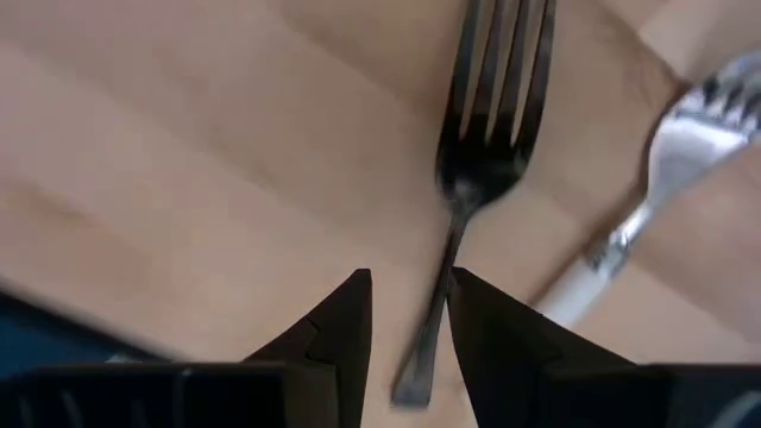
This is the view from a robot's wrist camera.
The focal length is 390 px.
1. Moving the white-handled fork at (643,214) horizontally to reach the black fork at (483,131): right or left?
left
2. To get to the white-handled fork at (643,214), what vertical direction in the photo does the black fork at (483,131) need to move in?
down
3. With a forward move of 2 centimetres, do the fingertips end up beyond where they'd be level with the black fork at (483,131)?
yes
